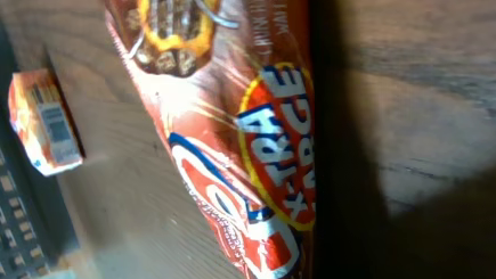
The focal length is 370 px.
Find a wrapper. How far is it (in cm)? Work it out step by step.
Pixel: (42, 126)
Endpoints: (21, 73), (61, 171)
Size in the image = √((61 - 21)² + (171 - 73)²) = 106 px
Real size ≈ 7.6 cm
Distance = focal length · real size / size in the image = 370 · 7.6 / 106 = 26.5 cm
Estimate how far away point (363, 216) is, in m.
0.08
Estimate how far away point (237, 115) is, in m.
0.07
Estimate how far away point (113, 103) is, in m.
0.19
